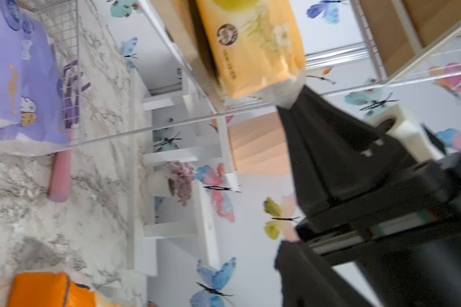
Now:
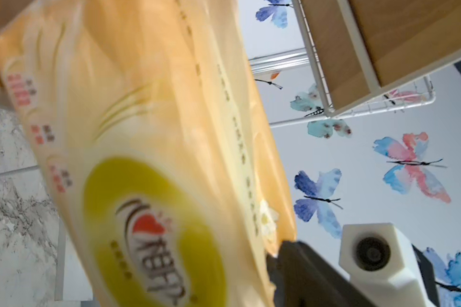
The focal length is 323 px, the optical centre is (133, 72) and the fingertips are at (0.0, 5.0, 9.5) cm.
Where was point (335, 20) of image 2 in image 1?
[385, 2]
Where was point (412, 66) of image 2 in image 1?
[446, 26]
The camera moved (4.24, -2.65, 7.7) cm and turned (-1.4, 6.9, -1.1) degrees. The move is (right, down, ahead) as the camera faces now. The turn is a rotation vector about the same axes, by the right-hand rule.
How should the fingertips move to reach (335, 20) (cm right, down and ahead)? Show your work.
In image 1: (385, 2)
Lens distortion: small, but non-square pixels can throw off triangulation
Estimated depth ≈ 23.5 cm
Right of the camera ≈ 14.7 cm
Down from the camera ≈ -3.6 cm
Offset = (right, down, depth) − fingertips = (14.7, -3.6, 23.5) − (0.0, 5.0, 9.5) = (14.7, -8.6, 14.0) cm
Between the fingers? no
